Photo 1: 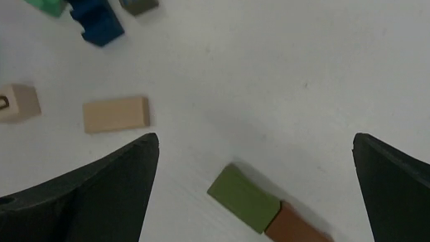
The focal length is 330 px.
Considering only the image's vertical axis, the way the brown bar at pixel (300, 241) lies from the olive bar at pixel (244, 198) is down.
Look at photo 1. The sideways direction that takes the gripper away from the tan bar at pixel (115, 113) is right.
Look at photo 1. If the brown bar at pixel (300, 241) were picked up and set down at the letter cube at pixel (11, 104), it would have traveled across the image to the left.
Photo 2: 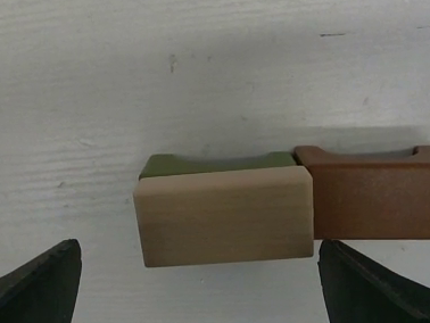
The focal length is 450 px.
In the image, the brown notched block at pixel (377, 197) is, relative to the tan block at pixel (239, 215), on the right.
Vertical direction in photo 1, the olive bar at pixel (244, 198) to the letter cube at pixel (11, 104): up.
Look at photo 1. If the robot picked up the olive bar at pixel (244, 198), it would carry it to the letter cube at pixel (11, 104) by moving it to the left in the frame.
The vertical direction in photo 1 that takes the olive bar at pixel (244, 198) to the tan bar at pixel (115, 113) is up.
